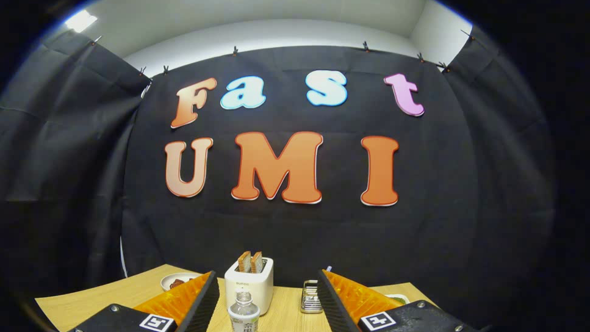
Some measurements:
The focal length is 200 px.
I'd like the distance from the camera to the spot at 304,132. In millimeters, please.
~755 mm
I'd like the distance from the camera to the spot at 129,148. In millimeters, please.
~902 mm
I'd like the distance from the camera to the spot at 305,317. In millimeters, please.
~383 mm
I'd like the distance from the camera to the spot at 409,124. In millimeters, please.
~735 mm
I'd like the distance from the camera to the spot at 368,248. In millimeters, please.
~629 mm
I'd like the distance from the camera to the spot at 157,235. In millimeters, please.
~758 mm
